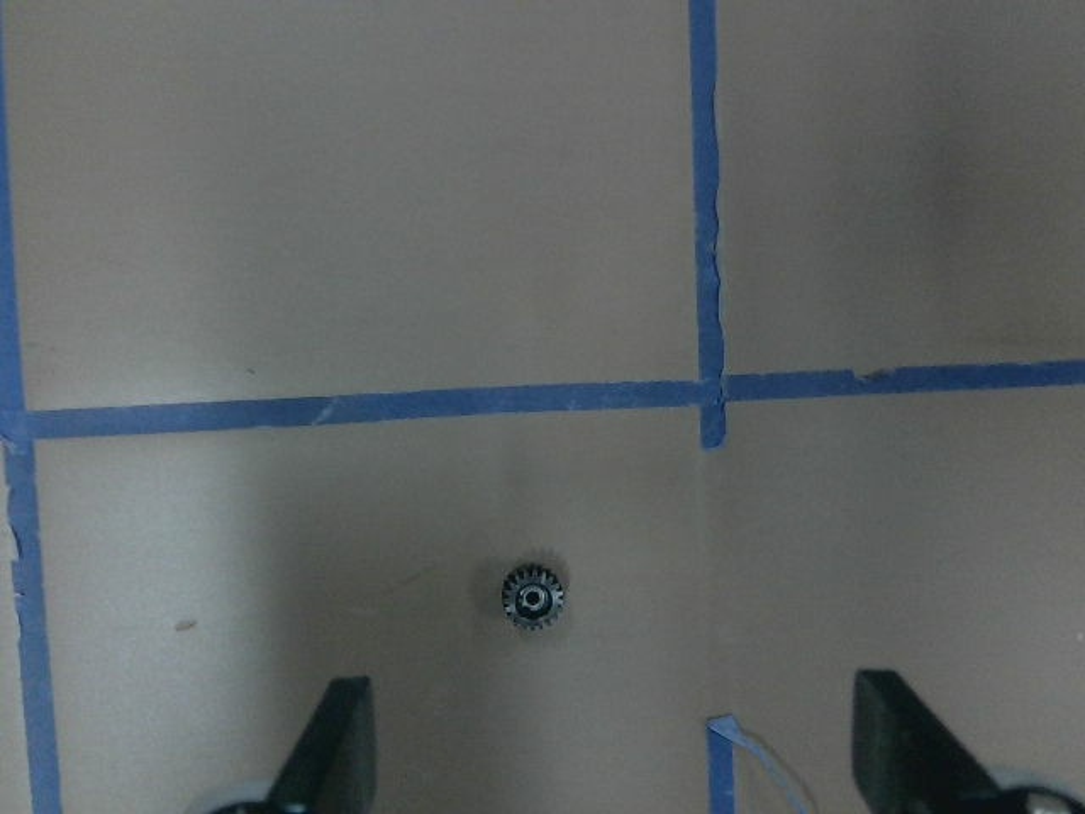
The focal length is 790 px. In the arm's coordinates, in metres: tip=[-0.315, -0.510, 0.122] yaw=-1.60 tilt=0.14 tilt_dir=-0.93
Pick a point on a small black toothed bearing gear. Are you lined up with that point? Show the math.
Small black toothed bearing gear: pixel (533, 594)
Going straight down, the gripper lands at: (546, 559)
Gap right in the picture ≈ -0.005 m
Gap up in the picture ≈ -0.011 m
Picture right, in the arm's axes = (cos(yaw), sin(yaw)) = (cos(-1.60), sin(-1.60)) = (-0.029, -1.000)
Picture up, in the arm's axes = (-sin(yaw), cos(yaw)) = (1.000, -0.029)
Move = gap right × picture right + gap up × picture up = -0.005 × (-0.029, -1.000) + (-0.011) × (1.000, -0.029) = (-0.011, 0.005) m
Target = tip + move = (-0.315, -0.510) + (-0.011, 0.005) = (-0.326, -0.505) m
Length of the move = √((-0.011)² + 0.005²) = 0.012 m
Lined up (within 0.02 m)? 0.012 < 0.02, so yes
